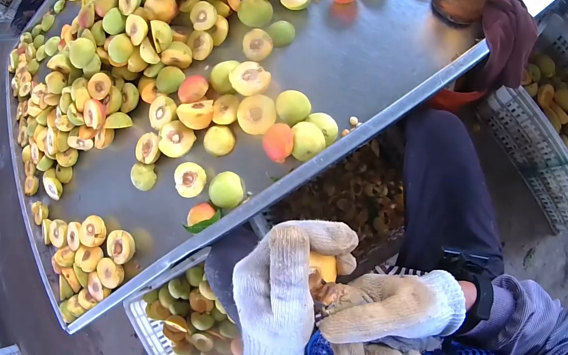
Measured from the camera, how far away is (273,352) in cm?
19.2

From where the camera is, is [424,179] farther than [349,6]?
No

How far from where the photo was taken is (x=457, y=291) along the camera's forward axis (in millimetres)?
200

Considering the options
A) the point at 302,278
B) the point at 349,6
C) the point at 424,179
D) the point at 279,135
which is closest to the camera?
the point at 302,278

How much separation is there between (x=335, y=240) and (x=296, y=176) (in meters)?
0.221

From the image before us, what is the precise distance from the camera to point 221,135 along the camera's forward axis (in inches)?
19.08

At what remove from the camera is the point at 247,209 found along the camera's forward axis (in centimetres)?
42.8

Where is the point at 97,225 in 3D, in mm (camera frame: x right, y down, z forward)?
(-387, 100, 534)

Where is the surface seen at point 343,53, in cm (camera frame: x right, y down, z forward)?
(10.1, -20.7, 46.6)

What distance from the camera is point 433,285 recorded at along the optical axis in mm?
210

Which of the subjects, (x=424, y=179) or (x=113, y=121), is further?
(x=113, y=121)

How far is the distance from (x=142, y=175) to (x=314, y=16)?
1.430ft

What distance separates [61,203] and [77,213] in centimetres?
7.7

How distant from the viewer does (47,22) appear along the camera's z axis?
0.718 metres

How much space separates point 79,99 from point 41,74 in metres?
0.510

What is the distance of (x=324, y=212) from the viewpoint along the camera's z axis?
0.738 m

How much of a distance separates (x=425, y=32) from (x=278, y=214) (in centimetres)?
52.5

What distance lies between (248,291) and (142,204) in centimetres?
45.2

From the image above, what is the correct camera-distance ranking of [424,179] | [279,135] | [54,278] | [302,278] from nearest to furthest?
1. [302,278]
2. [424,179]
3. [279,135]
4. [54,278]

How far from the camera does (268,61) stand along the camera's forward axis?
0.506m

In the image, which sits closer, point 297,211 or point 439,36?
point 439,36

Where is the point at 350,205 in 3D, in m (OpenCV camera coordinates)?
(0.165, 0.069, 0.728)

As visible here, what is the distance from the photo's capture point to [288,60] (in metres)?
0.489
